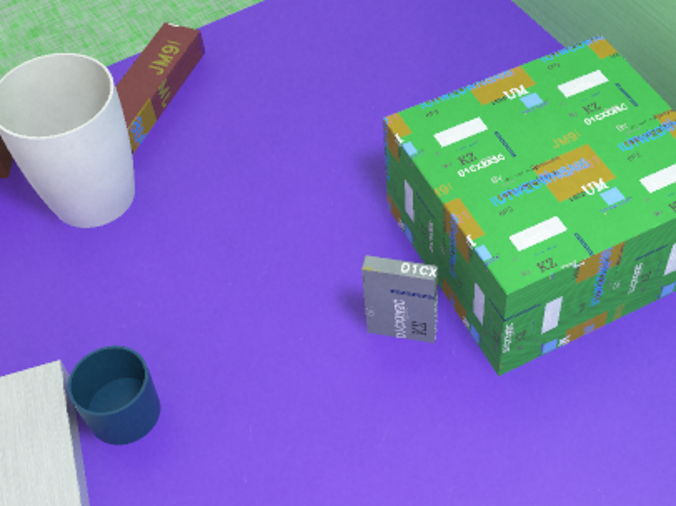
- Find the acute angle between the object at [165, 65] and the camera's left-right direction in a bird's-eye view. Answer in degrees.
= 68
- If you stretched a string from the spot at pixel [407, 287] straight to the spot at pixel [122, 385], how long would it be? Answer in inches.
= 8
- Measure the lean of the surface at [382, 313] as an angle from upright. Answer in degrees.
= 0
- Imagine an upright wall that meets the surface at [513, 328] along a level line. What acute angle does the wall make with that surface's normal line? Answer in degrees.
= 90
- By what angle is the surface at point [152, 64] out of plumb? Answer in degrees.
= 90
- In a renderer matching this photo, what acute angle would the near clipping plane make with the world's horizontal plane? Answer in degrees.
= 37
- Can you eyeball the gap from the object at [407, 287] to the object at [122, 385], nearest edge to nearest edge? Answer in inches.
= 6
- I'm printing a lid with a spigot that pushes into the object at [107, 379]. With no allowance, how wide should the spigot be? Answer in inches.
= 2
